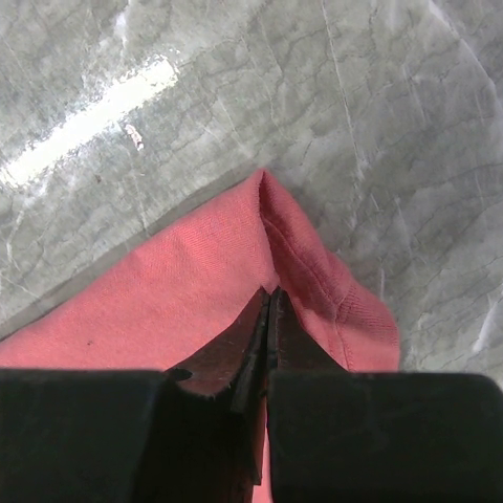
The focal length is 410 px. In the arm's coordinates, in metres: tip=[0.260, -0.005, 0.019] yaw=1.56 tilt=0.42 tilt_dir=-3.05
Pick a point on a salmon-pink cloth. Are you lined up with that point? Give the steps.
Salmon-pink cloth: at (186, 283)
Spot straight below the gripper: (274, 284)
Gap right in the picture ~ -0.033 m
Gap up in the picture ~ 0.003 m
Picture right, in the arm's axes = (cos(yaw), sin(yaw)) = (cos(1.56), sin(1.56)) = (0.011, 1.000)
Picture up, in the arm's axes = (-sin(yaw), cos(yaw)) = (-1.000, 0.011)
Move = gap right * picture right + gap up * picture up = -0.033 * (0.011, 1.000) + 0.003 * (-1.000, 0.011) = (-0.003, -0.033) m
Goal = tip + move = (0.260, -0.005) + (-0.003, -0.033) = (0.257, -0.038) m
Length of the move = sqrt((-0.003)**2 + (-0.033)**2) = 0.033 m
Lined up (within 0.02 m)? 0.033 >= 0.02, so no
